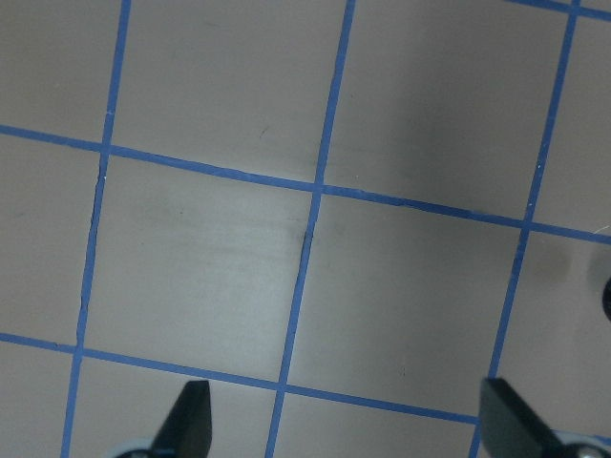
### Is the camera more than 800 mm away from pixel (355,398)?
nope

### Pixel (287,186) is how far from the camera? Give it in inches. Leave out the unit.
19.7

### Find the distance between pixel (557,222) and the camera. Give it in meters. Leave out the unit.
0.504

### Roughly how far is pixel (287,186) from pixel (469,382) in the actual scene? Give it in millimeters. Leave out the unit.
315

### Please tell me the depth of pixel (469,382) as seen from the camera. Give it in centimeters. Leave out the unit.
52.3

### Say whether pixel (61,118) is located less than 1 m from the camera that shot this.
yep

